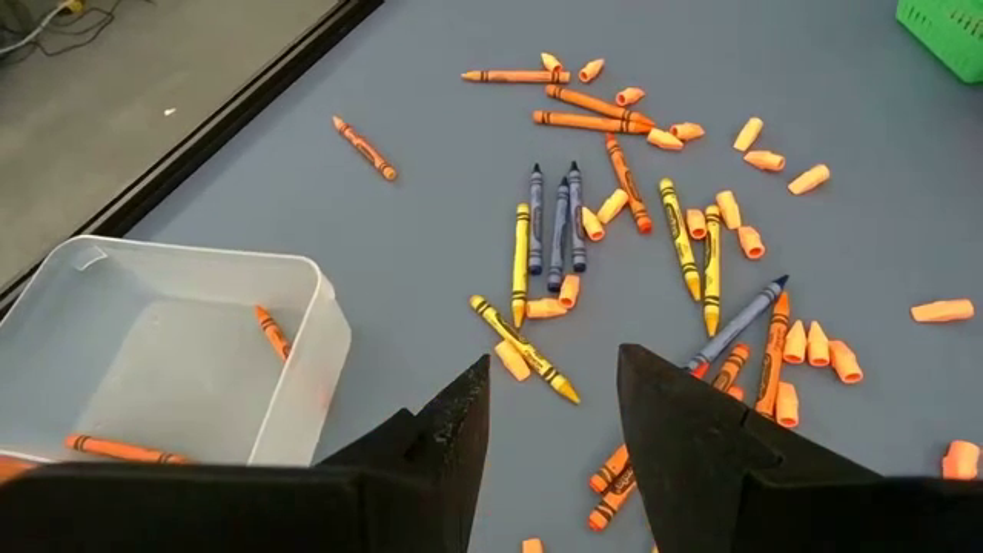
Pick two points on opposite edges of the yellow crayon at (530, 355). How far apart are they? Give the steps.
Actual size ≈ 9.2 cm
Opposite edges: (471, 298), (578, 402)
Size in the image = √((578 - 471)² + (402 - 298)²) = 149 px
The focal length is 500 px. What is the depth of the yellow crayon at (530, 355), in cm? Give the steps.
Distance from the camera = focal length × actual size / size in the image = 500 × 9.2 / 149 = 30.9 cm
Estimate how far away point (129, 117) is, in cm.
185.3
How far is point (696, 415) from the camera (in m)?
0.072
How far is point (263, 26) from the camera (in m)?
2.026
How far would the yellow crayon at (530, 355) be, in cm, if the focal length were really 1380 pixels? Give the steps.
Distance from the camera = focal length × actual size / size in the image = 1380 × 9.2 / 149 = 85.2 cm
